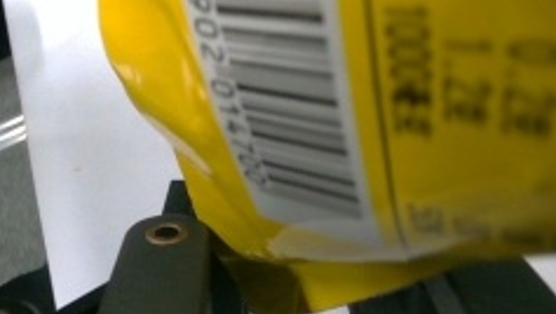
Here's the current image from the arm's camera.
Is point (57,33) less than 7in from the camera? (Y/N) N
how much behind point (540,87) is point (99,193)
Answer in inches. Depth difference is 6.4in.
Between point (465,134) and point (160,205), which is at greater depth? Point (160,205) is farther.
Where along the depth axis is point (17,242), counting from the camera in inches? Point (17,242) sits about 37.0in away.
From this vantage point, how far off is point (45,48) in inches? Estimated at 10.4in.
